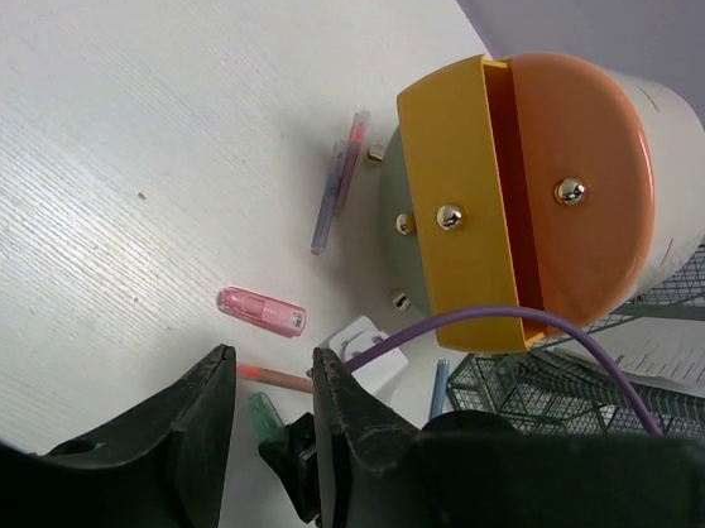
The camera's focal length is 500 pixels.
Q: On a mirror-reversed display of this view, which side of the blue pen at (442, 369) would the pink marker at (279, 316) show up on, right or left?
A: Right.
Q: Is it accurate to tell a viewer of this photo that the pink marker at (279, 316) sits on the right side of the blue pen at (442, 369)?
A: No.
